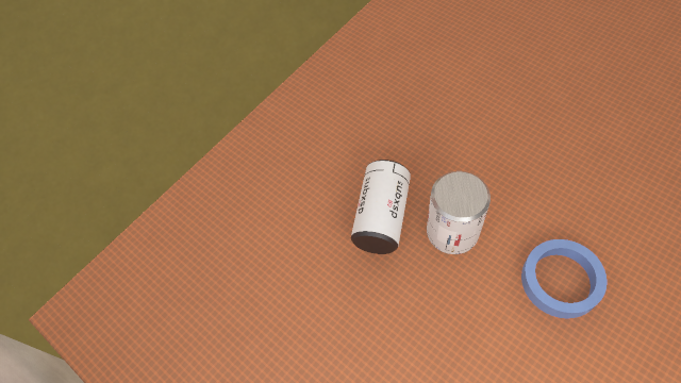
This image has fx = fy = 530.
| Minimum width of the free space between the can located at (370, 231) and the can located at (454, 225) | 3 centimeters |
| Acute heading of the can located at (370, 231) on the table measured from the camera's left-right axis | 78 deg |
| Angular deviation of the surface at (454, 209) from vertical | 90 deg |
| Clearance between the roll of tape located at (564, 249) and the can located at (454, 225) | 7 centimeters |
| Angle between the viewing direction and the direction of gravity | 30 deg |
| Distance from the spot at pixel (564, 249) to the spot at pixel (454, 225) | 17 centimeters |
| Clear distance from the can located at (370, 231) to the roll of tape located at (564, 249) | 17 centimeters |
